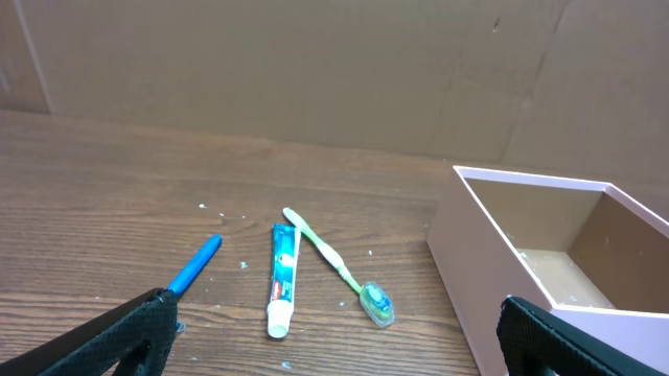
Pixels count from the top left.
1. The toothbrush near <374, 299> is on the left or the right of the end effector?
The answer is right.
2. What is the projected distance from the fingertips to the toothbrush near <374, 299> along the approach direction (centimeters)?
It's 15.5 centimetres.
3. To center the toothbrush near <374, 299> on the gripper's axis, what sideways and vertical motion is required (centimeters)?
Shift 3.4 centimetres right and 14.6 centimetres down.
